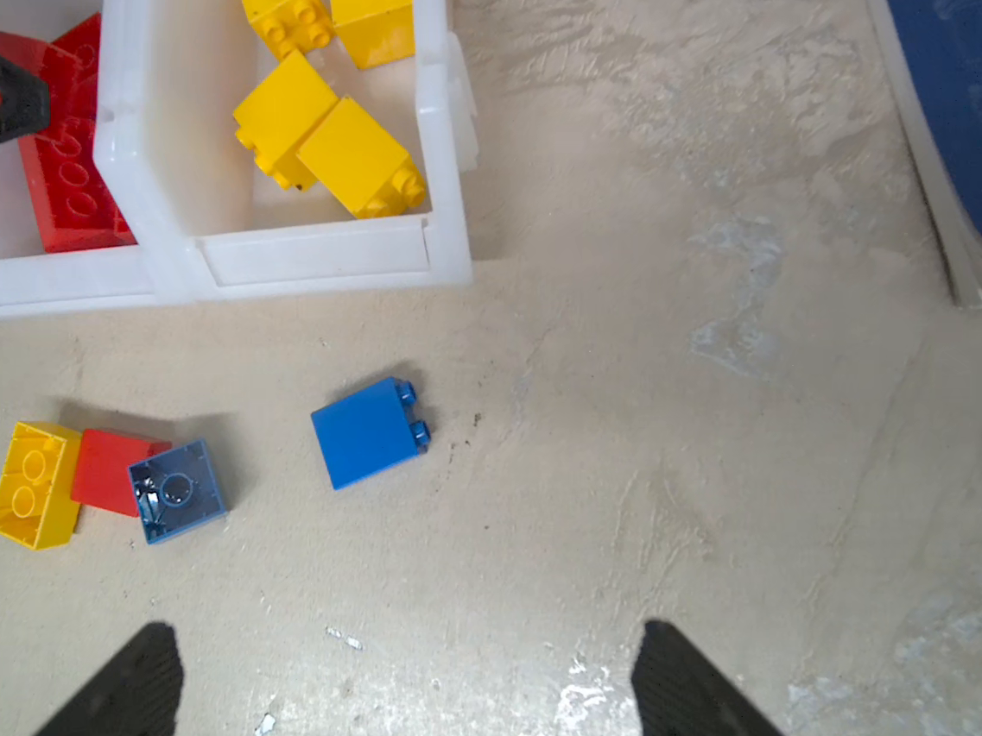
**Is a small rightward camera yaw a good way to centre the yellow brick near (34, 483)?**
no

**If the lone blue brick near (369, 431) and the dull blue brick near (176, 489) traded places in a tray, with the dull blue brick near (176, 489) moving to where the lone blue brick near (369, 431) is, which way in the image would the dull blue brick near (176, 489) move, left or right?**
right

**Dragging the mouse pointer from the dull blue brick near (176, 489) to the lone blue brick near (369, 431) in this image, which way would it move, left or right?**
right

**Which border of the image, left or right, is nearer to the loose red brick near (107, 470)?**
left

